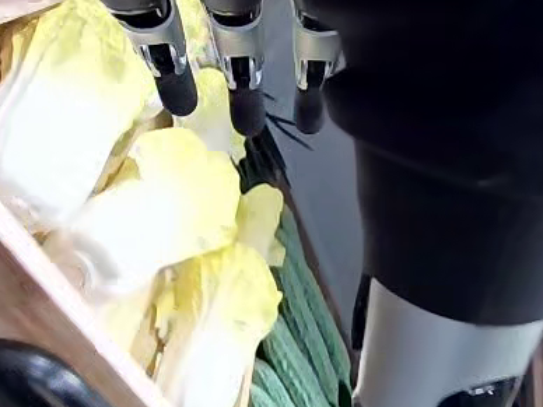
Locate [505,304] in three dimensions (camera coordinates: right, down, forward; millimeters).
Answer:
(41, 18, 70)

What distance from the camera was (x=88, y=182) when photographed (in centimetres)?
25.8

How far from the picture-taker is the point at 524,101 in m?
0.049

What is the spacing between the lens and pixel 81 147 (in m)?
0.256

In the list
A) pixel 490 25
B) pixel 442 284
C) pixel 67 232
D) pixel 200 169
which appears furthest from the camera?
pixel 200 169

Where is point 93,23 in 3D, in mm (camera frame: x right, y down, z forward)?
(-111, -115, 283)

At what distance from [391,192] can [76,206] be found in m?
0.225

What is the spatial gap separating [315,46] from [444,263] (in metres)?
0.100

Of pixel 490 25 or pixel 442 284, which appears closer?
pixel 490 25

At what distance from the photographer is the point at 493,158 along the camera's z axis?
2.06 inches

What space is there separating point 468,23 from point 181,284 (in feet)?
1.131

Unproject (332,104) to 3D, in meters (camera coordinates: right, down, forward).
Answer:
(0.010, -0.016, 0.068)

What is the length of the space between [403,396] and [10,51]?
0.259 meters

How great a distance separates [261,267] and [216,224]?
0.232ft

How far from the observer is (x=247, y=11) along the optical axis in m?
0.142

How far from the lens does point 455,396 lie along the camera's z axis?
90 mm

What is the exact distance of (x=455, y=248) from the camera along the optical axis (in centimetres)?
6.7

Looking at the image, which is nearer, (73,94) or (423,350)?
(423,350)

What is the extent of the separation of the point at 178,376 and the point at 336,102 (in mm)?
306

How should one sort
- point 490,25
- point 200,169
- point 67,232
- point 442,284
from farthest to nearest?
1. point 200,169
2. point 67,232
3. point 442,284
4. point 490,25

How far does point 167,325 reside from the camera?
1.150 ft

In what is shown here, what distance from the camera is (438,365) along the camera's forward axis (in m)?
0.084

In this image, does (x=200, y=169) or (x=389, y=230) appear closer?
(x=389, y=230)
